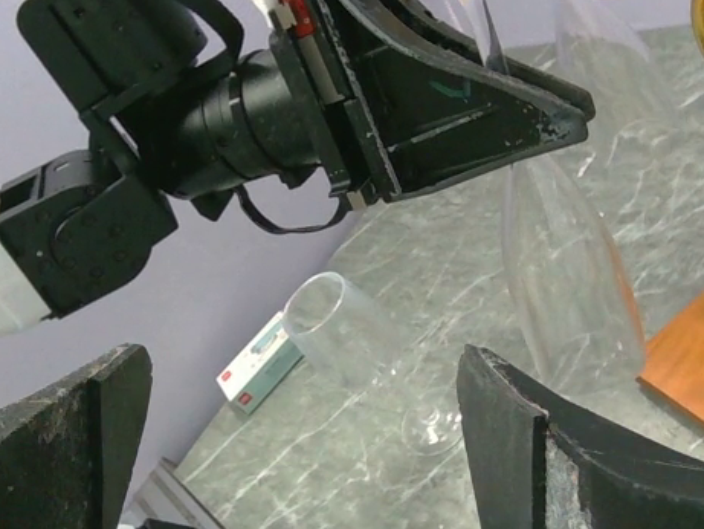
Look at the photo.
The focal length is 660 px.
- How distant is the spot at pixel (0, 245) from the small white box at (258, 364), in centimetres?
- Somewhere around 45.8 cm.
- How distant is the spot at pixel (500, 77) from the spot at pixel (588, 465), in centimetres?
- Somewhere around 21.5 cm.
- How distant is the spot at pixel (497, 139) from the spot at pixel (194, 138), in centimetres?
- Somewhere around 13.8 cm.
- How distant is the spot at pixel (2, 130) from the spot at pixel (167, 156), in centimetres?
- Somewhere around 39.6 cm.
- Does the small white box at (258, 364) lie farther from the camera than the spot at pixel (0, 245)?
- Yes
